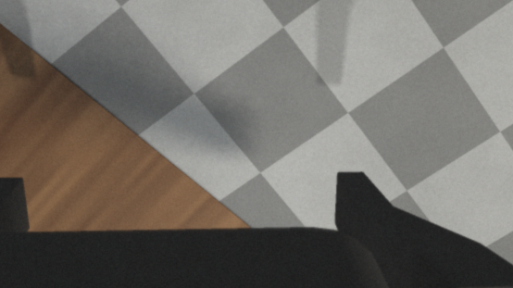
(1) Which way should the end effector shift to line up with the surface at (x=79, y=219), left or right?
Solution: Left, I think.
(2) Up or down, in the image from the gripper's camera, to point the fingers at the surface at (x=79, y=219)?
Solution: Down, in the camera frame.
